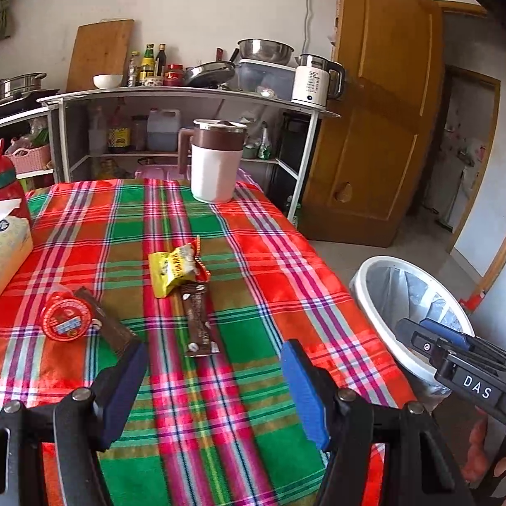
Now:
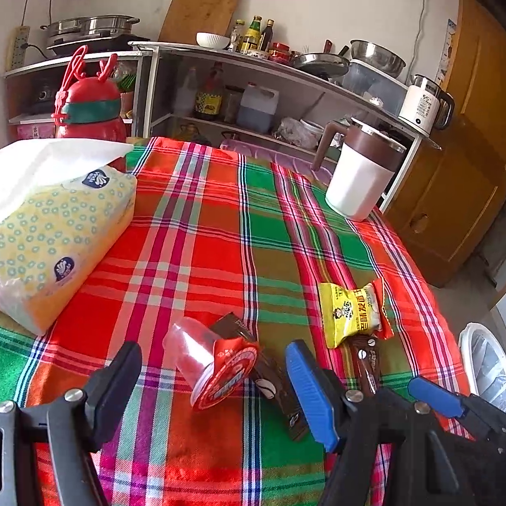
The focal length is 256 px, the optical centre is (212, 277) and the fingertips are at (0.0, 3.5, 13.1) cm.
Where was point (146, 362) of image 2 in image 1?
[33, 323]
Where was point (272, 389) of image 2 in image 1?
[99, 325]
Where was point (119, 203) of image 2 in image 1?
[17, 237]
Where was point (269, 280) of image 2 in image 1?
[116, 263]
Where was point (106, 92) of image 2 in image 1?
[3, 166]
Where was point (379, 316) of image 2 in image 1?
[193, 264]
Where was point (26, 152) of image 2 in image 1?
out of view
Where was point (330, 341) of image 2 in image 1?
[159, 292]
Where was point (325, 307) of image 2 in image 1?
[153, 270]
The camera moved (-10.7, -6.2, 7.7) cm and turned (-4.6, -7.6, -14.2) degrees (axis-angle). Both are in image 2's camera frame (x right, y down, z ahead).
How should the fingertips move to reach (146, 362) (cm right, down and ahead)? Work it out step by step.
Same point in image 1: (33, 323)
Lens distortion: large, but it has little effect on this depth
With the camera's turn undone = (33, 323) rotated by (4.6, 7.6, 14.2) degrees = (77, 262)
Disparity in y = 262 − 362 = -100 px
Pixels from centre = 262 − 277 = -15 px
Depth = (focal length × move down − pixels from centre × move ahead) ÷ disparity = (256 × (-6.2) − (-15) × 7.7) ÷ (-100) = (-1587.2 − (-115.5)) ÷ (-100) = -1471.7 ÷ (-100) = 14.7 cm
Right of the camera ≈ -4.0 cm
Down from the camera ≈ 5.2 cm
From the fingertips = (right, down, depth) − fingertips = (-4.0, 5.2, 14.7) − (0.0, 3.5, 13.1) = (-4.0, 1.7, 1.6) cm
Is that point where the fingertips would close? no
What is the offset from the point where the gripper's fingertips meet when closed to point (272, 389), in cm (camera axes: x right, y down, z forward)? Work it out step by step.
Same point in image 1: (99, 325)
Lens distortion: too large to triangulate
Estimated depth ≈ 13.2 cm
Right of the camera ≈ 3.4 cm
Down from the camera ≈ 6.4 cm
From the fingertips = (right, down, depth) − fingertips = (3.4, 6.4, 13.2) − (0.0, 3.5, 13.1) = (3.4, 2.9, 0.1) cm
Is that point where the fingertips would close? no
